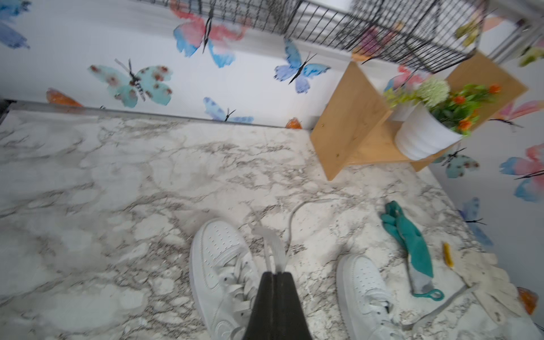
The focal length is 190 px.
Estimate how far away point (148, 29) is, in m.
0.354
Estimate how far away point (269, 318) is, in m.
0.065
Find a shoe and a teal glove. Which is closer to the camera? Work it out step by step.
Shoe: pixel (365, 299), depth ~ 31.5 cm
Teal glove: pixel (399, 227), depth ~ 45.8 cm
Compare the depths: 31.5 < 45.8
Answer: shoe
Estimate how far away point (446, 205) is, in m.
0.597
